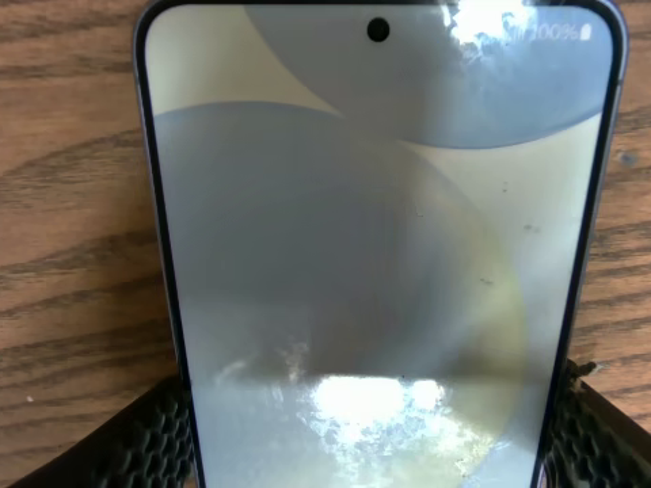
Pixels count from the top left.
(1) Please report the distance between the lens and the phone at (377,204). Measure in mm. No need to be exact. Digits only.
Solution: 73
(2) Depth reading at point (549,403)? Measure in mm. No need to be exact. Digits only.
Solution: 84
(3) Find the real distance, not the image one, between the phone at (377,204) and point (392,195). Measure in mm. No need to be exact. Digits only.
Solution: 3
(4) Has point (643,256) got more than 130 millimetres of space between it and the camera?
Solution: No.
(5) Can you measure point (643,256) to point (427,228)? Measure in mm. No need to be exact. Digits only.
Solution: 47
